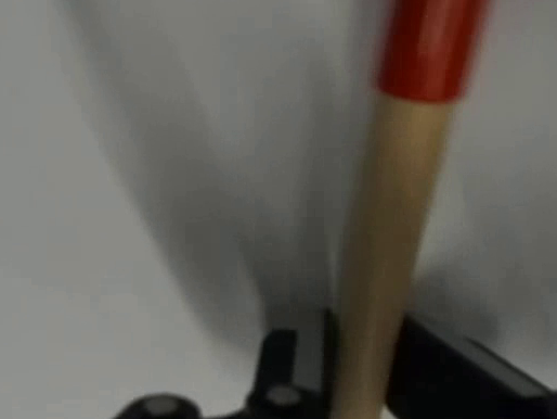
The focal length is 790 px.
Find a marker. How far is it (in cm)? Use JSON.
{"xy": [394, 205], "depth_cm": 14.0}
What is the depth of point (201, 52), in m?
0.147
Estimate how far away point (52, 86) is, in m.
0.156
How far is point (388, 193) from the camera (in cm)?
14.0
